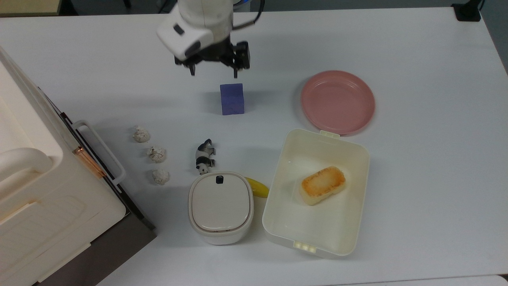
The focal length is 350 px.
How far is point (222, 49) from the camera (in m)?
0.644
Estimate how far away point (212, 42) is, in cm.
61.3
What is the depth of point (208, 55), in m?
0.645
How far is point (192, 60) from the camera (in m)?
0.705
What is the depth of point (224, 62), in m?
0.703
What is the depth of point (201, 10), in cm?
52.8
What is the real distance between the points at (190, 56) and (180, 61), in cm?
2.8
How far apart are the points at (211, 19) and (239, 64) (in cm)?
18.4
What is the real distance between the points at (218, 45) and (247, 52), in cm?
9.1
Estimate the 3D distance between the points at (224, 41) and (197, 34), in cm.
7.8
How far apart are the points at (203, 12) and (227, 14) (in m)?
0.046
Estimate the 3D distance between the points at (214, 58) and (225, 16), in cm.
13.3
